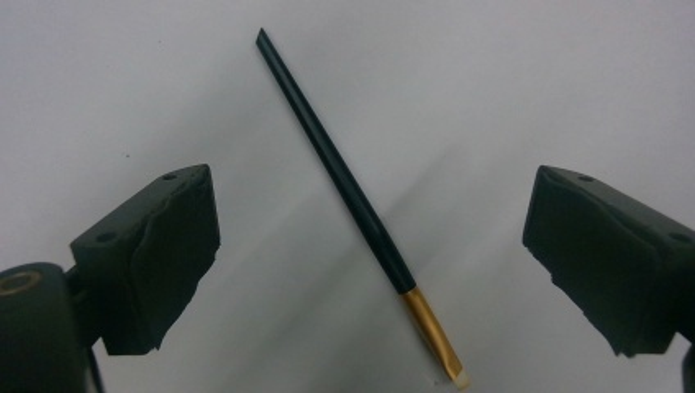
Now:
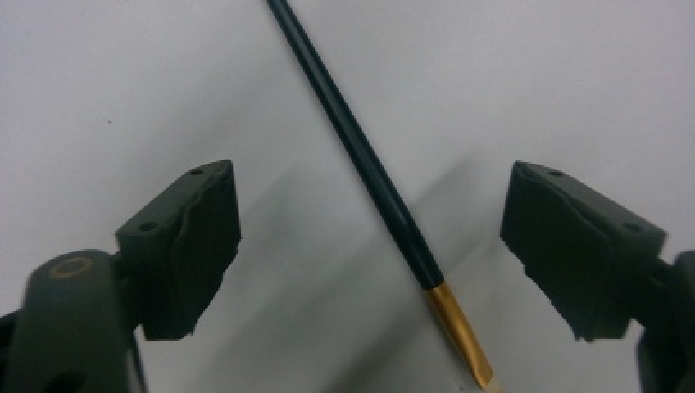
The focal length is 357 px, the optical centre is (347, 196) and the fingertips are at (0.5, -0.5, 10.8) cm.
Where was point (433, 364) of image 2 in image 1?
[410, 361]
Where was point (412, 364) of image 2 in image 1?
[392, 362]
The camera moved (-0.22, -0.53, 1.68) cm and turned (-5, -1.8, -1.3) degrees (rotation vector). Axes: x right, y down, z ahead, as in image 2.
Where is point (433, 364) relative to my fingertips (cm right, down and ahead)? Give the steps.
In image 1: (410, 361)
Lens distortion: small
With the camera's turn undone = (410, 361) rotated by (5, 1.8, 1.3) degrees = (416, 327)
Disparity in y = 327 − 364 = -37 px
Pixels from centre = 327 − 196 = 131 px
Depth = (focal length × move down − pixels from centre × move ahead) ÷ disparity = (357 × (-0.53) − 131 × 1.68) ÷ (-37) = (-189.21 − 220.08) ÷ (-37) = -409.29 ÷ (-37) = 11.1 cm
Right of the camera = (x − centre x) × depth ÷ focal length = (433 − 347) × 11.1 ÷ 357 = 2.7 cm
Down from the camera = (y − centre y) × depth ÷ focal length = (364 − 196) × 11.1 ÷ 357 = 5.2 cm
From the fingertips = (right, down, depth) − fingertips = (2.7, 5.2, 11.1) − (0.5, -0.5, 10.8) = (2.2, 5.7, 0.3) cm
Between the fingers? no
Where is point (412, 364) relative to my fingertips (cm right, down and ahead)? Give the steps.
In image 1: (392, 362)
Lens distortion: small
With the camera's turn undone = (392, 362) rotated by (5, 1.8, 1.3) degrees = (398, 327)
Disparity in y = 327 − 364 = -37 px
Pixels from centre = 327 − 196 = 131 px
Depth = (focal length × move down − pixels from centre × move ahead) ÷ disparity = (357 × (-0.53) − 131 × 1.68) ÷ (-37) = (-189.21 − 220.08) ÷ (-37) = -409.29 ÷ (-37) = 11.1 cm
Right of the camera = (x − centre x) × depth ÷ focal length = (412 − 347) × 11.1 ÷ 357 = 2.0 cm
Down from the camera = (y − centre y) × depth ÷ focal length = (364 − 196) × 11.1 ÷ 357 = 5.2 cm
From the fingertips = (right, down, depth) − fingertips = (2.0, 5.2, 11.1) − (0.5, -0.5, 10.8) = (1.5, 5.7, 0.3) cm
Between the fingers? no
